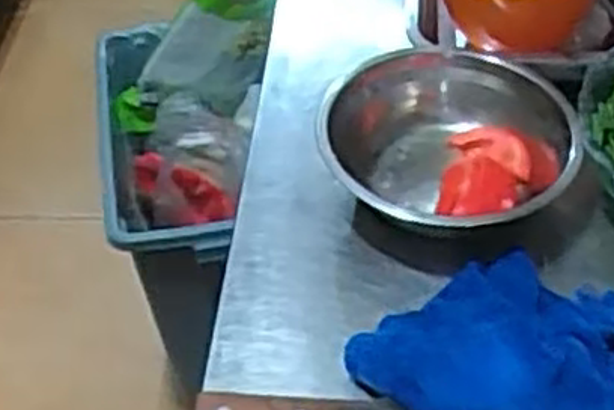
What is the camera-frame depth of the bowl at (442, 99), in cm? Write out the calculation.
Edge pixels: (318, 143), (584, 143)
Real span across the view ≈ 17.5 cm
Span in pixels = 584 - 318 = 266 px
Focal length ≈ 1030 px
Distance = focal length * real span / span in pixels = 1030 * 17.5 / 266 = 67.8 cm
